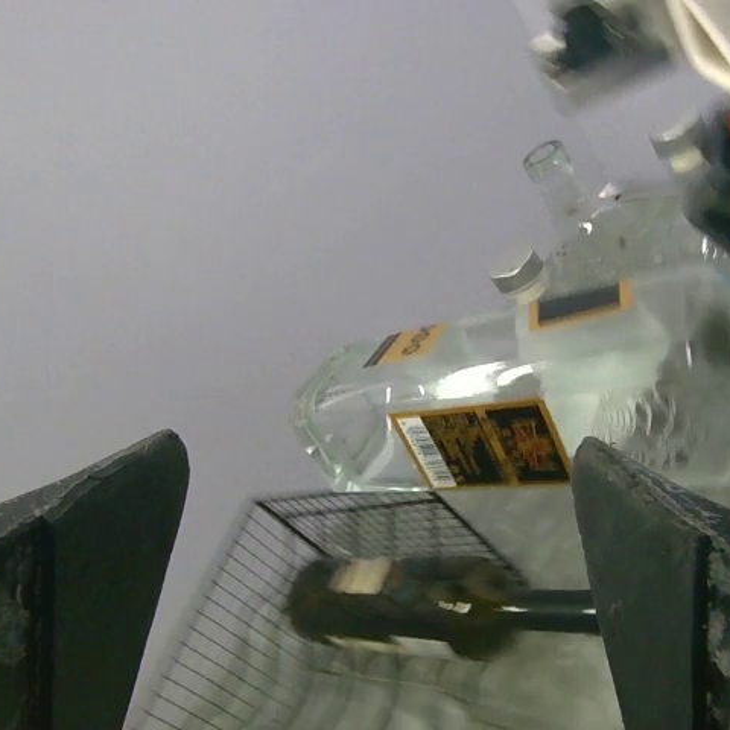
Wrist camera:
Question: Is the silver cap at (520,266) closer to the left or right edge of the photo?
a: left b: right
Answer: b: right

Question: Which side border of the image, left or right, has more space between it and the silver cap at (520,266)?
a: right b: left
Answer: b: left

